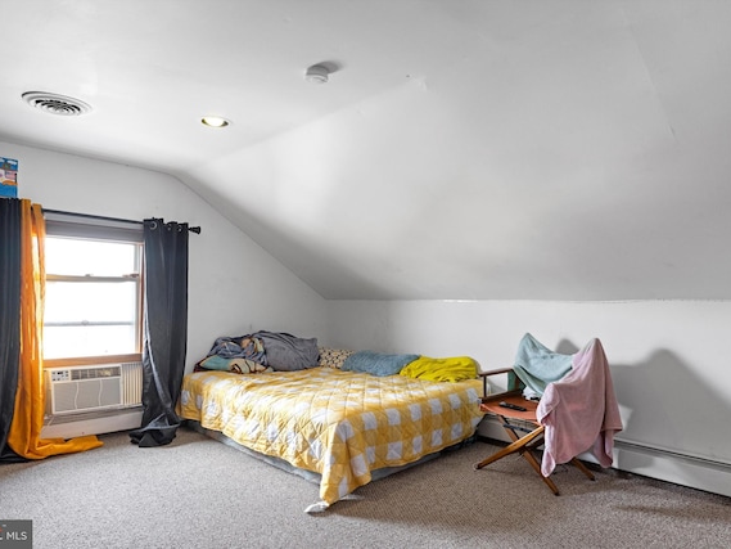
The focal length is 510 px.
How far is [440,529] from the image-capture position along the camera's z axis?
8.16 ft

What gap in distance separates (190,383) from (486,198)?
2.77 meters

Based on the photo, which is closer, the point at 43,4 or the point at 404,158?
the point at 43,4

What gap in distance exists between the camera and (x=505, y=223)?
312 centimetres

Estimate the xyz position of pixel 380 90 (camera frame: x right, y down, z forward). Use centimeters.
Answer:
(8, -91, 252)

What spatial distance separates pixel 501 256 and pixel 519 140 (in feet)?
3.60

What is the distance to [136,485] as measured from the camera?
299 cm

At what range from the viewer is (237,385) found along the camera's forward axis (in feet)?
12.3

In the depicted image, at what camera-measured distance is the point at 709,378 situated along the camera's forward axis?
295 centimetres

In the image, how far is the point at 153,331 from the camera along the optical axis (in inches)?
160

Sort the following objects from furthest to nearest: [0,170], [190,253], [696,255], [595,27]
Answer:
[190,253], [0,170], [696,255], [595,27]

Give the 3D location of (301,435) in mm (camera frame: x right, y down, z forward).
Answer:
(-380, 946, 2979)

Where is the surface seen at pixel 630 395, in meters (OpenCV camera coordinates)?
(1.68, 0.77, 3.25)

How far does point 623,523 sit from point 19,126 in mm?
4187

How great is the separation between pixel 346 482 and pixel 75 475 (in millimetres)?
1758

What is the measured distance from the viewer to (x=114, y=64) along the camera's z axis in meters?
2.31

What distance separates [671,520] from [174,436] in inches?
130

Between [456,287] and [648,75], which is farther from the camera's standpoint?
[456,287]

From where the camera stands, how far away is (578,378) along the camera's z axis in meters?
2.89

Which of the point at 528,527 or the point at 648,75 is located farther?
the point at 528,527

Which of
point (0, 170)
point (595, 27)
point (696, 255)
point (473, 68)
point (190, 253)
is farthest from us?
point (190, 253)

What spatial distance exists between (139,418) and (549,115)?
12.4ft

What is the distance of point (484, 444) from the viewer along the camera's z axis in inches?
152
